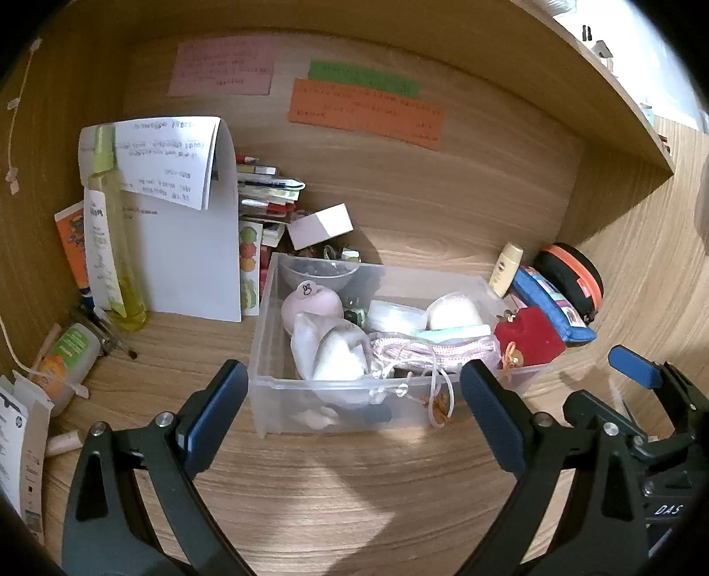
Q: Which of the point at (332, 407) or the point at (363, 173) is the shorter distance from the camera?
A: the point at (332, 407)
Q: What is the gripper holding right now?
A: The gripper does not appear to be holding anything.
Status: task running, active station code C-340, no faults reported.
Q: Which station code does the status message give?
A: The active station code is C-340.
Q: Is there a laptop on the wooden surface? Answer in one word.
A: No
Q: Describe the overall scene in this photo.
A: A wooden desk or shelf space holds a clear plastic bin filled with small personal items. Bottles, papers and pouches sit around it, and colored paper notes are stuck to the back panel. Dark gripper parts reach in from the bottom of the view.
Q: Looking at this photo, is the red pouch at pixel (530, 335) or the point at (368, 208) farther from where the picture was taken?
A: the point at (368, 208)
Q: What's the camera's distance to the white box at pixel (321, 226)? Round it.
A: 30 cm
Q: Along the viewing direction, how far away is the pink round case at pixel (313, 304)? Round it.
A: 25 cm
